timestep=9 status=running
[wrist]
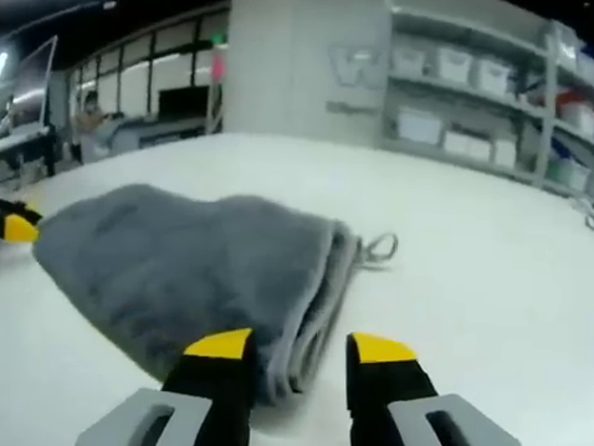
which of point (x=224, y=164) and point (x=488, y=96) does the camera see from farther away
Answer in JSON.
{"value": "point (x=488, y=96)"}
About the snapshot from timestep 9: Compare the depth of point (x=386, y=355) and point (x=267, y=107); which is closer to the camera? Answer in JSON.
{"value": "point (x=386, y=355)"}
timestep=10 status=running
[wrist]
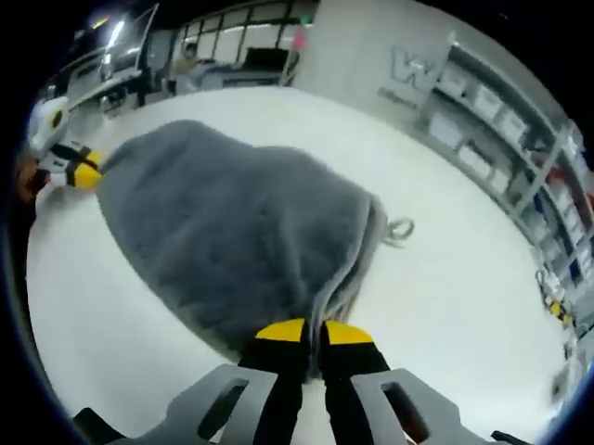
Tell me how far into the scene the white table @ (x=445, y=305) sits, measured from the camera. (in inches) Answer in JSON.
{"value_in": 6.7}
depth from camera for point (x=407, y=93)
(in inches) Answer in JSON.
{"value_in": 73.3}
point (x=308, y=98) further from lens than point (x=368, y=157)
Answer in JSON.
{"value": true}
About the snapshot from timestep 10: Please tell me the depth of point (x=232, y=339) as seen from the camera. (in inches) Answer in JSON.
{"value_in": 4.0}
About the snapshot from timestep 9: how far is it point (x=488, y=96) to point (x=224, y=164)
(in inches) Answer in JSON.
{"value_in": 84.2}
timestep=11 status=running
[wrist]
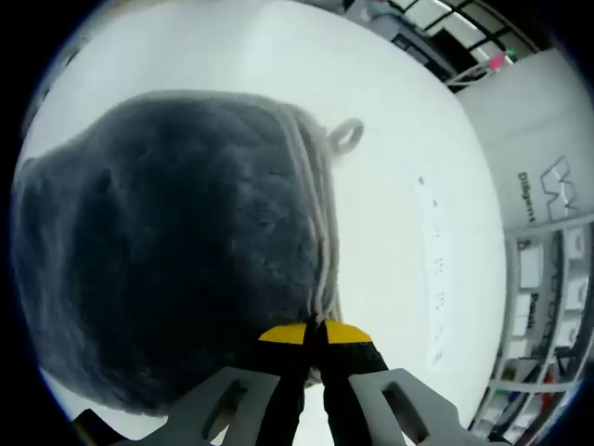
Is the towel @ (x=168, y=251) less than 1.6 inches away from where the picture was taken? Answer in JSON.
{"value": false}
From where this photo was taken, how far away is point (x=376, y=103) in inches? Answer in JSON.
{"value_in": 7.9}
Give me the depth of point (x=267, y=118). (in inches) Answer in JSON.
{"value_in": 4.8}
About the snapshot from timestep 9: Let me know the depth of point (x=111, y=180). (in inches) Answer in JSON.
{"value_in": 17.5}
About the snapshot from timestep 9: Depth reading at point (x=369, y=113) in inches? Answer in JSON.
{"value_in": 101.6}
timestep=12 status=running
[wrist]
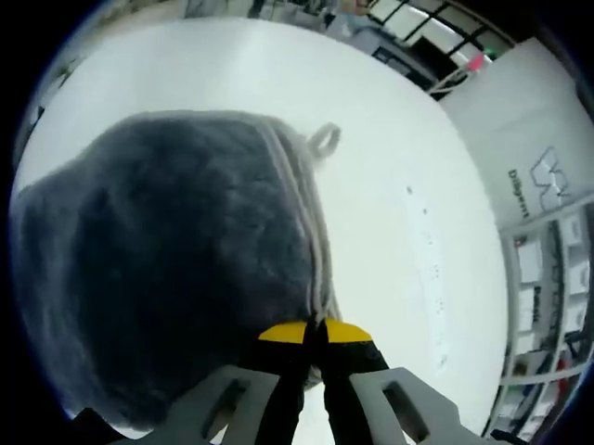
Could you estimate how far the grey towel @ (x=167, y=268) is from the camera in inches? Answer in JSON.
{"value_in": 3.5}
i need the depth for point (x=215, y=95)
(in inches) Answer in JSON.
{"value_in": 5.6}
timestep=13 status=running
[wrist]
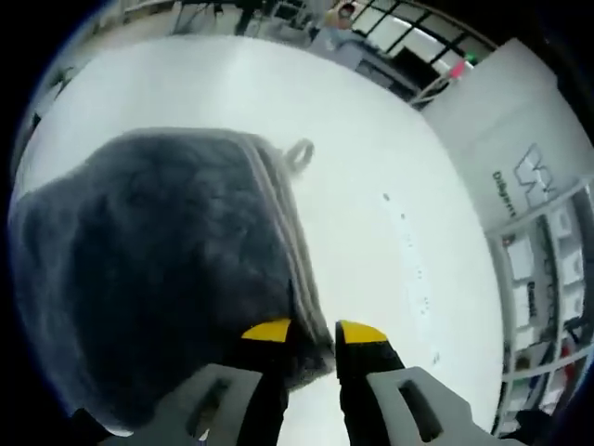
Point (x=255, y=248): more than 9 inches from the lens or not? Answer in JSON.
{"value": false}
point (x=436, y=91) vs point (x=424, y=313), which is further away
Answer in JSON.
{"value": "point (x=436, y=91)"}
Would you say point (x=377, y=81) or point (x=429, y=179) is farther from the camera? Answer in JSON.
{"value": "point (x=377, y=81)"}
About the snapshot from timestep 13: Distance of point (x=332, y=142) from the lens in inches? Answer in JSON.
{"value_in": 9.2}
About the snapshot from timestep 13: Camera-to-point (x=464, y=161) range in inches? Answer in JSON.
{"value_in": 70.0}
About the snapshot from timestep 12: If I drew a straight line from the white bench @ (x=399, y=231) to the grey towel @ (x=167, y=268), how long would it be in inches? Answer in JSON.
{"value_in": 8.0}
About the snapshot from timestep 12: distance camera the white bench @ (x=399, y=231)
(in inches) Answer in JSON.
{"value_in": 7.5}
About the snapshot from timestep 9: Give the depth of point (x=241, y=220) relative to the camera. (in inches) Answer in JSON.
{"value_in": 8.9}
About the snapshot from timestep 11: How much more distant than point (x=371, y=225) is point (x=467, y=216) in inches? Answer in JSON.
{"value_in": 4.3}
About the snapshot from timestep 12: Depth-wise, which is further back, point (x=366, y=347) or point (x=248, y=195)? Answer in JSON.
{"value": "point (x=248, y=195)"}
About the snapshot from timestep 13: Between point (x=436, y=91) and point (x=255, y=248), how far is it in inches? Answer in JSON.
{"value_in": 113.5}
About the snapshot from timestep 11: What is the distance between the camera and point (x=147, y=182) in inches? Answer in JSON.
{"value_in": 3.6}
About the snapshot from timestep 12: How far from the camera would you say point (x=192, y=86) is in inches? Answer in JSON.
{"value_in": 5.3}
